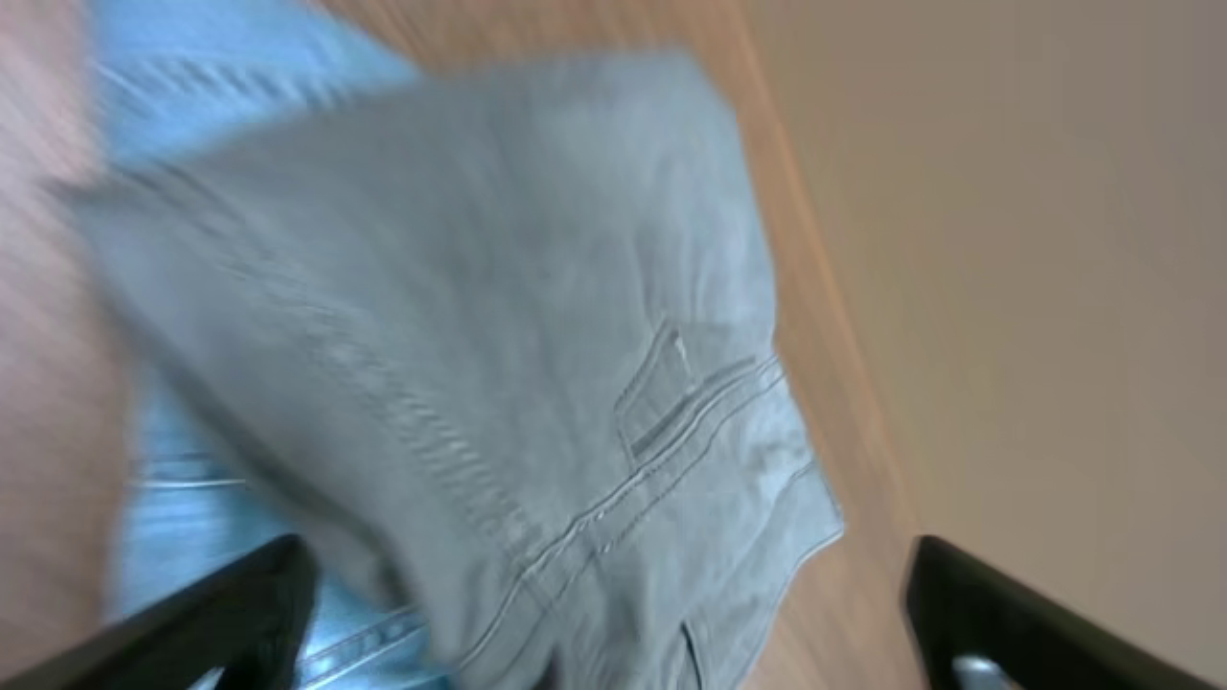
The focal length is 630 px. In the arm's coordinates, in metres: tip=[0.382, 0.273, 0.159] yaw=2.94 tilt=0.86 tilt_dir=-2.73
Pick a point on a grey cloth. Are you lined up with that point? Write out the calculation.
Grey cloth: at (441, 284)
Spot straight below the gripper: (287, 441)
Error right in the image ≈ 0.058 m
Error up in the image ≈ 0.058 m
Image right, in the arm's axes = (cos(yaw), sin(yaw)) = (cos(2.94), sin(2.94)) = (-0.980, 0.200)
Image up, in the arm's axes = (-sin(yaw), cos(yaw)) = (-0.200, -0.980)
Move = error right · image right + error up · image up = 0.058 · (-0.980, 0.200) + 0.058 · (-0.200, -0.980) = (-0.068, -0.045) m
Goal = tip + move = (0.382, 0.273) + (-0.068, -0.045) = (0.314, 0.228) m
Length of the move = √((-0.068)² + (-0.045)²) = 0.082 m
Lined up (within 0.02 m)? 0.082 ≥ 0.02, so no
